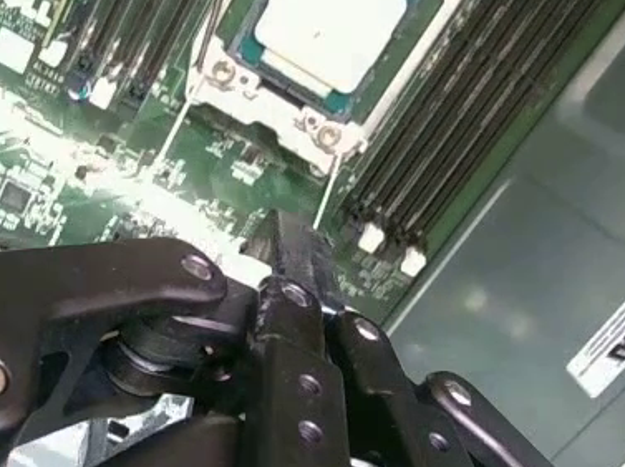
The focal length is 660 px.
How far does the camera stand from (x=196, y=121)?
0.256m

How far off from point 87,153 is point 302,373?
0.632 feet

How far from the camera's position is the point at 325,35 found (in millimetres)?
242

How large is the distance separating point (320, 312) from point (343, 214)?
0.139m

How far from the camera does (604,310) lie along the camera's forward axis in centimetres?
18.8

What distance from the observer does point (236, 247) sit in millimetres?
276

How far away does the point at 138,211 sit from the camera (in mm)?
267

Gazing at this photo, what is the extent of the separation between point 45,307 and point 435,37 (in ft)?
0.676

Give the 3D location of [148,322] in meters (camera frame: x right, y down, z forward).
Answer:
(-0.026, 0.014, 0.103)

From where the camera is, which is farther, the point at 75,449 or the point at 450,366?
the point at 450,366

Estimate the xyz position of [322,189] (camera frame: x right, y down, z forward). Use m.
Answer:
(0.003, -0.018, 0.271)

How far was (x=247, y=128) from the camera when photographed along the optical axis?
259mm

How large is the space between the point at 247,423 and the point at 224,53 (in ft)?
0.616

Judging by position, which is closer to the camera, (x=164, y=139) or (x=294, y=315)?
(x=294, y=315)

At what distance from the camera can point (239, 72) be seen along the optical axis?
247 millimetres

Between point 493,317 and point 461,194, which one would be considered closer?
point 493,317

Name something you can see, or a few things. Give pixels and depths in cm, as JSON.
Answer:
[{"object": "socket", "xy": [216, 75], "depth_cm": 24.5}]

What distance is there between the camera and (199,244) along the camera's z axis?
0.900 feet
